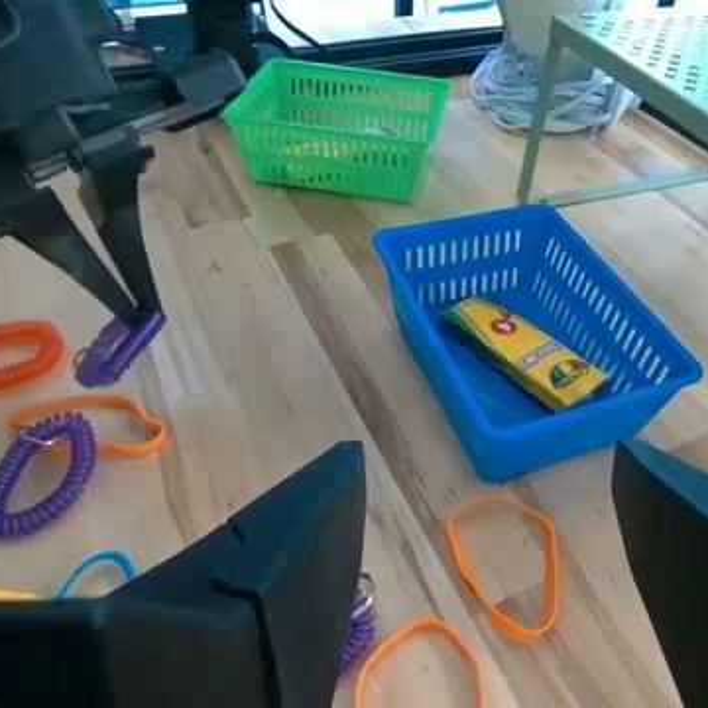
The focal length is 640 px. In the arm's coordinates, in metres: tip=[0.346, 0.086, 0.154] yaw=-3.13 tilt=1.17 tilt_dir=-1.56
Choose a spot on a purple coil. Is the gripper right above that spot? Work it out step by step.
Purple coil: pixel (2, 524)
Going straight down, the gripper lands: below the image
Error right in the image ~ -0.194 m
Error up in the image ~ 0.074 m
Image right, in the arm's axes = (cos(yaw), sin(yaw)) = (cos(-3.13), sin(-3.13)) = (-1.000, -0.012)
Image up, in the arm's axes = (-sin(yaw), cos(yaw)) = (0.012, -1.000)
Move = error right * image right + error up * image up = -0.194 * (-1.000, -0.012) + 0.074 * (0.012, -1.000) = (0.195, -0.072) m
Goal = tip + move = (0.346, 0.086) + (0.195, -0.072) = (0.541, 0.014) m
Length of the move = sqrt(0.195**2 + (-0.072)**2) = 0.208 m
Lined up (within 0.02 m)? 0.208 >= 0.02, so no
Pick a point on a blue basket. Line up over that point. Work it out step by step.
Blue basket: pixel (510, 256)
Going straight down, the gripper lands: below the image
Error right in the image ~ 0.031 m
Error up in the image ~ 0.261 m
Image right, in the arm's axes = (cos(yaw), sin(yaw)) = (cos(-3.13), sin(-3.13)) = (-1.000, -0.012)
Image up, in the arm's axes = (-sin(yaw), cos(yaw)) = (0.012, -1.000)
Move = error right * image right + error up * image up = 0.031 * (-1.000, -0.012) + 0.261 * (0.012, -1.000) = (-0.028, -0.261) m
Goal = tip + move = (0.346, 0.086) + (-0.028, -0.261) = (0.318, -0.175) m
Length of the move = sqrt((-0.028)**2 + (-0.261)**2) = 0.262 m
Lined up before the move (within 0.02 m)? 0.262 >= 0.02, so no
